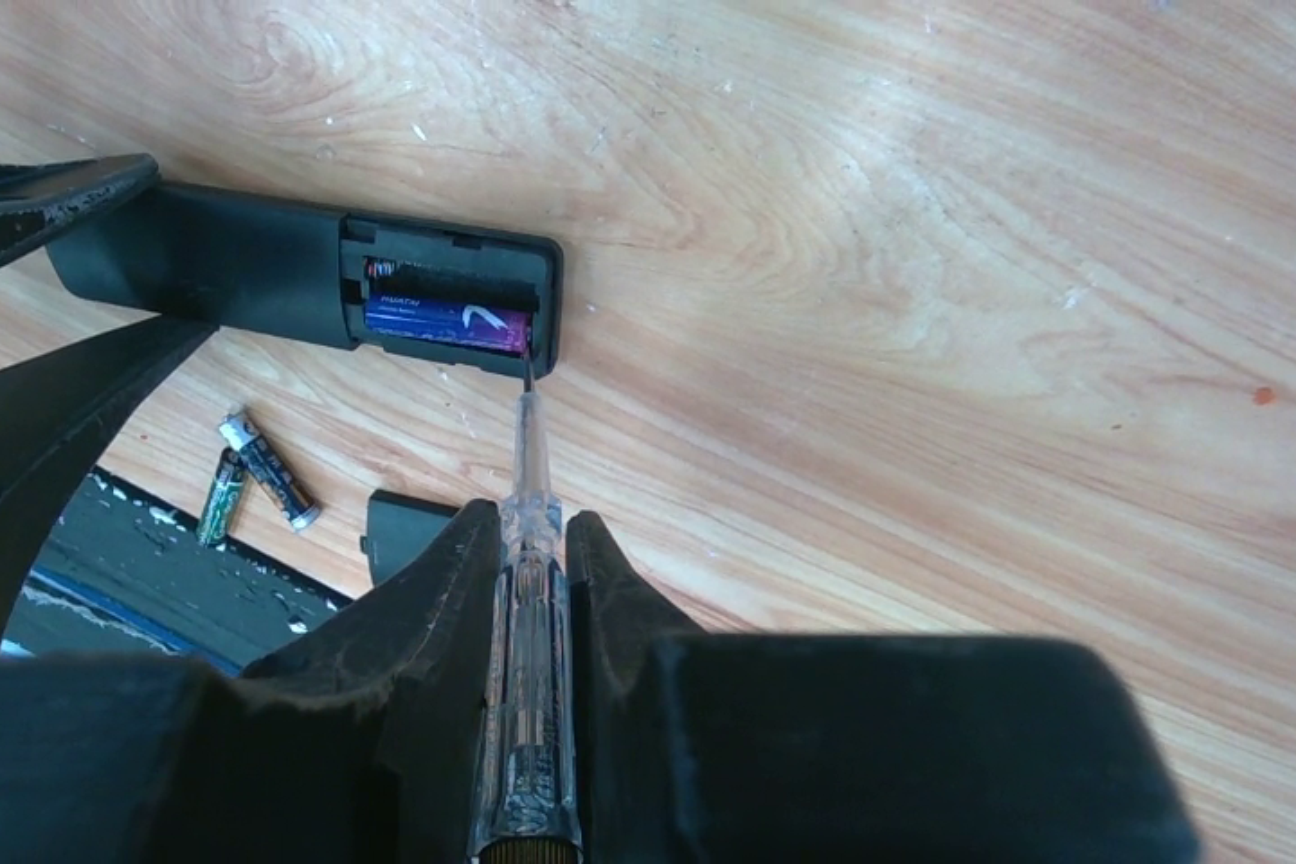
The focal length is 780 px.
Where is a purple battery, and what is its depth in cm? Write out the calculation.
Location: (398, 315)
Opposite edges: (367, 310), (527, 334)
Apparent span = √((527 - 367)² + (334 - 310)²) = 162 px
True span ≈ 4.4 cm
Distance from the camera = focal length × true span / apparent span = 780 × 4.4 / 162 = 21.2 cm
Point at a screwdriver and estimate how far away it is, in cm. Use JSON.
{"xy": [524, 823], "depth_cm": 8.1}
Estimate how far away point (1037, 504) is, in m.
0.188
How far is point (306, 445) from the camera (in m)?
0.246
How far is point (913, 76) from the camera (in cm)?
15.6
